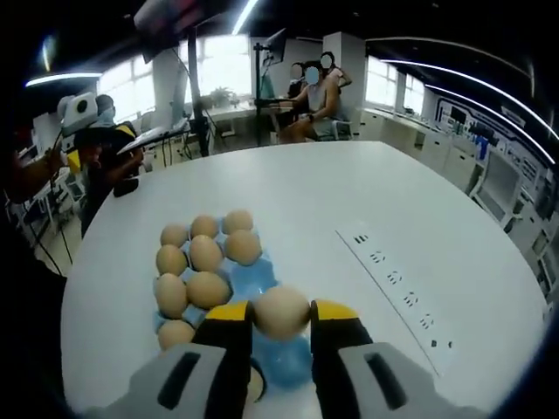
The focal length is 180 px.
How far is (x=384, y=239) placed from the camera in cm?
27.4

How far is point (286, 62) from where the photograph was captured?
10.552ft

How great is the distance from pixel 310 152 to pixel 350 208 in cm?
32.2

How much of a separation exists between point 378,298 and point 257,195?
0.289 metres

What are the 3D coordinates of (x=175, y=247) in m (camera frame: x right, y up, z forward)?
(-0.129, -0.039, 0.196)

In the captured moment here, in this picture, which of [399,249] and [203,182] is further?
[203,182]

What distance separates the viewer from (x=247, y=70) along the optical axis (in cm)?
322.3

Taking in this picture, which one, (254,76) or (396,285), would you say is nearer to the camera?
(396,285)

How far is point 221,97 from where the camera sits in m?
2.318

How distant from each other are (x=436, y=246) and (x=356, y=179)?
0.262 m

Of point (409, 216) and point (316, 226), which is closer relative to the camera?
point (316, 226)

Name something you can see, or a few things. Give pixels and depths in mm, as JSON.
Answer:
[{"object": "blue moulded egg tray", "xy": [262, 278], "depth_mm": 196}, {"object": "big white rounded desk", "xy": [349, 209], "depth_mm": 338}, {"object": "long white power strip", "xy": [395, 281], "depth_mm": 208}]

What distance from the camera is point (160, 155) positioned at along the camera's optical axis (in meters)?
2.878

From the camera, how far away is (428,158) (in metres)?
1.707

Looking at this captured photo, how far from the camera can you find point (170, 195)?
0.378 m

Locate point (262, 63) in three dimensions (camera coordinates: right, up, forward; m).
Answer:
(-0.193, 1.519, 1.359)

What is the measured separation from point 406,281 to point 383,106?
6072 millimetres

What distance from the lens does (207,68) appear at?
280.6 centimetres
